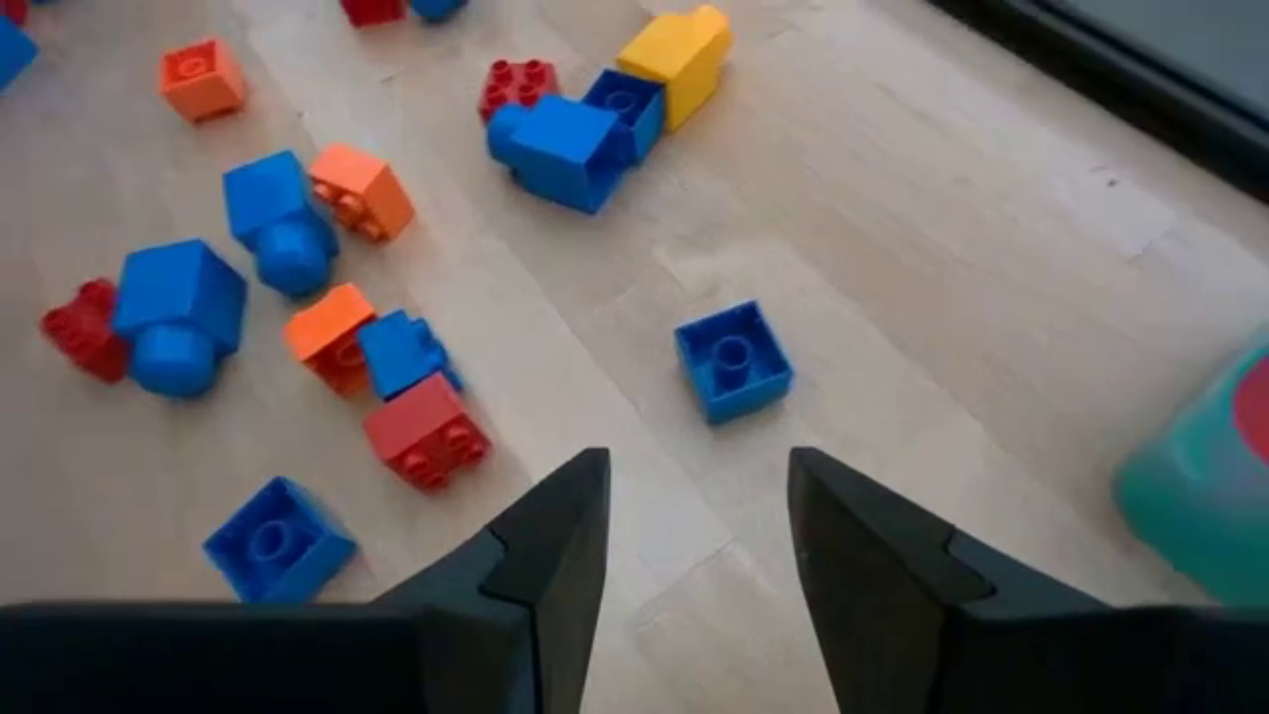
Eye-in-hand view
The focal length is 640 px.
Query: A horizontal scan of the image sees the blue brick at pixel (738, 367) before the red block at pixel (429, 439). At which edge, right or left, does the scan finish?
Result: left
Query: If every pixel's x is replaced by the image width minus x, which side of the blue cube at pixel (280, 227) does the blue brick at pixel (738, 367) land on, right or left?
Result: left
Query: Calling sorted(objects, key=lambda o: o.y) on pixel coordinates with y pointing down, which is last, the blue cube at pixel (280, 227) or the blue brick at pixel (738, 367)?
Result: the blue brick
